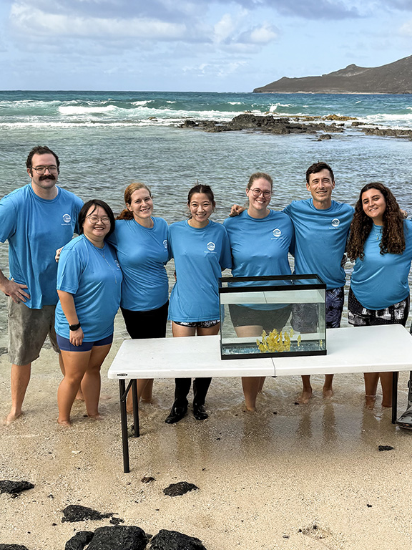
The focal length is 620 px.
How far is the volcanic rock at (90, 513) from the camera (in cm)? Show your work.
Edges: (62, 513), (111, 513)
Physical size ≈ 29.1 cm
Size in pixels = 111 - 62 = 49 px
Depth = focal length · physical size / size in pixels = 620 · 29.1 / 49 = 368.2 cm
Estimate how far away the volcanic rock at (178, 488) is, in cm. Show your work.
Edges: (163, 492), (194, 484)
Physical size ≈ 20.8 cm
Size in pixels = √((194 - 163)² + (492 - 484)²) = 32 px
Depth = focal length · physical size / size in pixels = 620 · 20.8 / 32 = 403.0 cm
